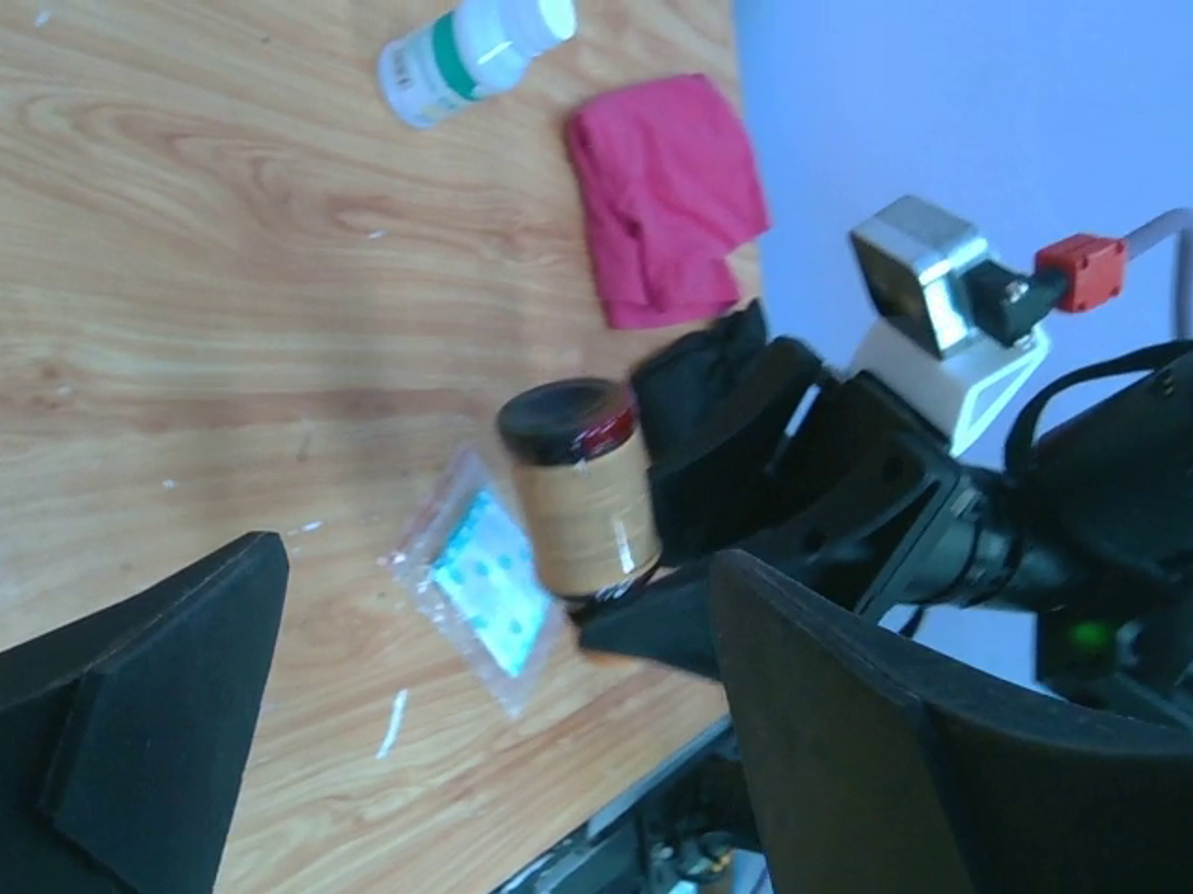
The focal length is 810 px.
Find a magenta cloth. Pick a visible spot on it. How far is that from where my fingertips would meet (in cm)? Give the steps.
Where the fingertips would meet: pixel (491, 555), depth ≈ 14.9 cm
Magenta cloth: pixel (658, 140), depth ≈ 59.3 cm
Forward = object depth − fingertip depth = 59.3 − 14.9 = 44.4 cm
Right of the fingertips ≈ 12.2 cm
Down from the fingertips ≈ -25.1 cm
Straight-line distance = √(forward² + right² + down²) = √(44.4² + 12.2² + (-25.1)²) = 52.4 cm
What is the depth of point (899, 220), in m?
0.257
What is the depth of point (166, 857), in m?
0.099
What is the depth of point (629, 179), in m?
0.557
